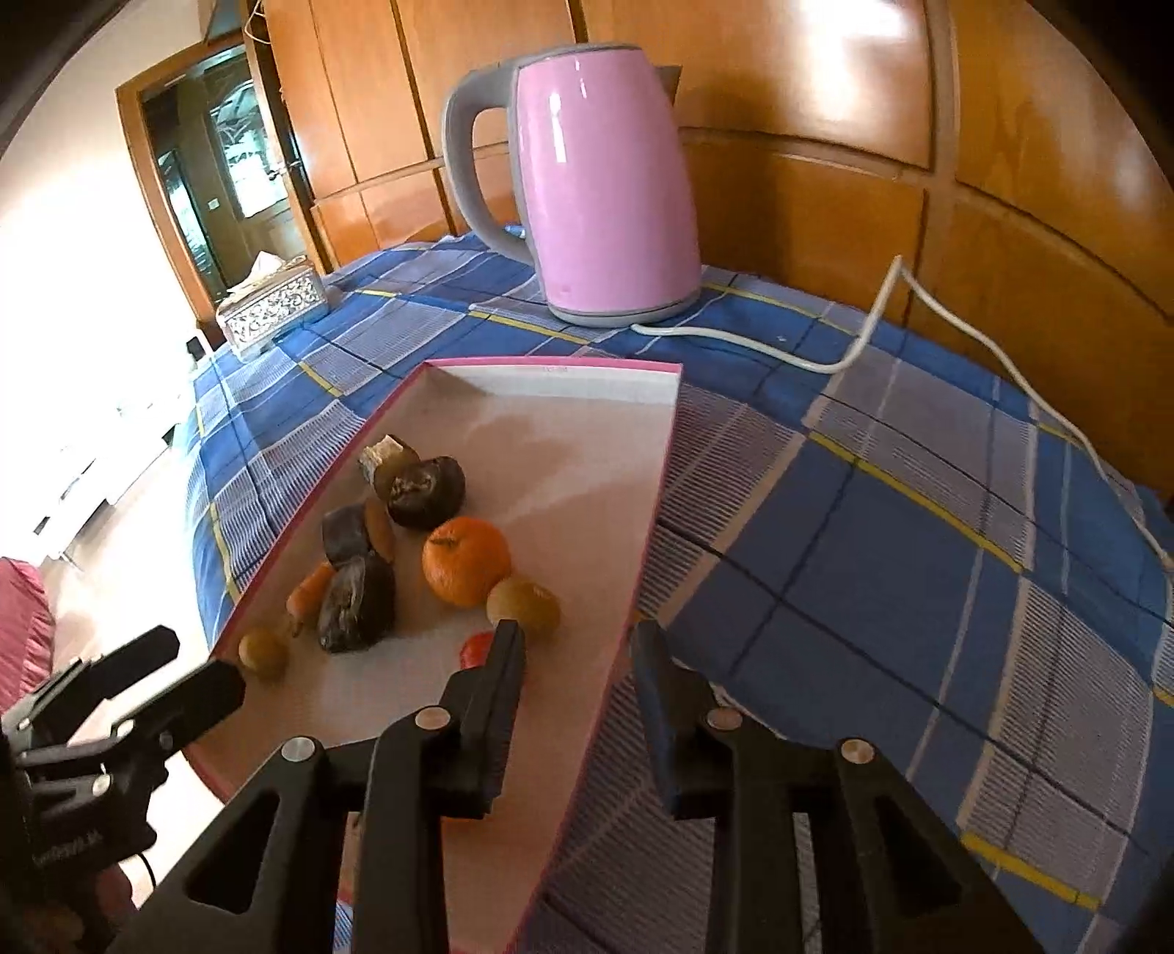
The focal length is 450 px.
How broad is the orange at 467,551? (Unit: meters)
0.034 m
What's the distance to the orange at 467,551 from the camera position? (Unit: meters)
0.176 m
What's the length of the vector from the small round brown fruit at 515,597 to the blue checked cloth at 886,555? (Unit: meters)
0.179 m
